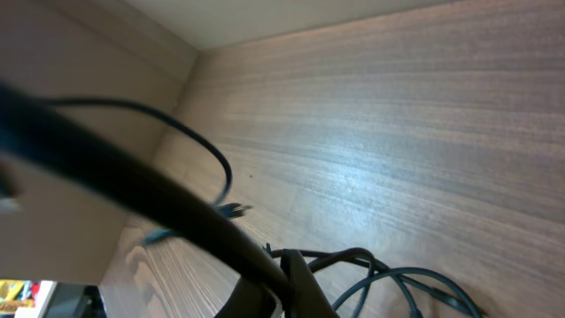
- depth order pixel 541,274 vs pixel 17,228 - farther: pixel 17,228
- pixel 560,143 observed depth: 24.0 cm
- z offset pixel 324,119 from pixel 388,115: 7.5 cm
- depth to pixel 429,176: 30.4 cm
- straight-line distance pixel 388,115 to pixel 429,176: 9.6 cm
